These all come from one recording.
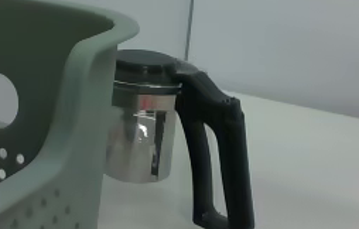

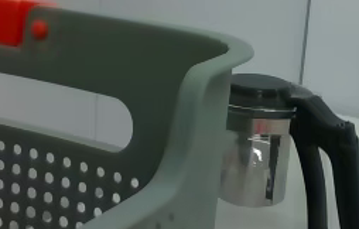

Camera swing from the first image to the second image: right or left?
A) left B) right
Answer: A
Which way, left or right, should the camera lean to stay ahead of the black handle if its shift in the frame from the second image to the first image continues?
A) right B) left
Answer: B
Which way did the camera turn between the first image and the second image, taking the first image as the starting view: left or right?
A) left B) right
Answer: A
